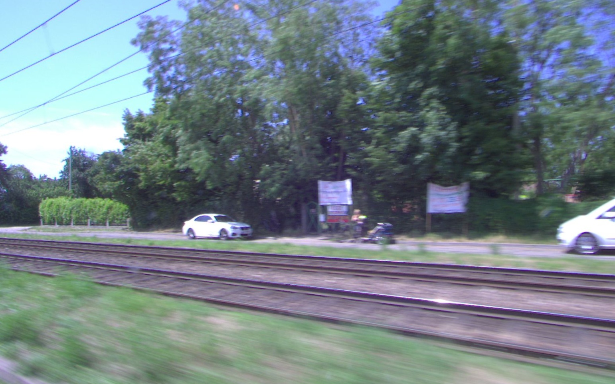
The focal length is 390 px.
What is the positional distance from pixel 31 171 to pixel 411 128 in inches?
2230

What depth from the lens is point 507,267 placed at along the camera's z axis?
29.7 ft

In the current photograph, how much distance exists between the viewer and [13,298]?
19.4 ft

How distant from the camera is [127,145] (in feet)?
110

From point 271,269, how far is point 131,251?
26.5ft

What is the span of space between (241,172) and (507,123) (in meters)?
15.5

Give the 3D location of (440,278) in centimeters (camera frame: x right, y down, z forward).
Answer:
(267, 166, 761)

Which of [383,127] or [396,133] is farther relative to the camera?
[383,127]

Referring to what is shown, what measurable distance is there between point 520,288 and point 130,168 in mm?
28392

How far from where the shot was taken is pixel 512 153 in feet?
54.2

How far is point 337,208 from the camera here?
22016mm

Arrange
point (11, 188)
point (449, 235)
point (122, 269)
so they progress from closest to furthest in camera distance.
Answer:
point (122, 269) → point (449, 235) → point (11, 188)

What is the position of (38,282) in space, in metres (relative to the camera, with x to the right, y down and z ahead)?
(-4.44, 1.45, 6.72)

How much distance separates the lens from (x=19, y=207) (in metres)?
51.8

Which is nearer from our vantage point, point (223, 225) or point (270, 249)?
point (270, 249)

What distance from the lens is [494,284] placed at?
704 cm

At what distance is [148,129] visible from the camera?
101ft

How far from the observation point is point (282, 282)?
817 centimetres

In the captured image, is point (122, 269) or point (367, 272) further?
point (122, 269)

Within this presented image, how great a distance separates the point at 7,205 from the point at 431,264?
5744 cm

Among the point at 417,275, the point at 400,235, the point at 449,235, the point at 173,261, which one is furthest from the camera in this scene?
the point at 400,235

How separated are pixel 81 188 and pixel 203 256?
188 ft

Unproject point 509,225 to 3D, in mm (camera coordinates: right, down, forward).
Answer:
(8702, 1374, 16261)
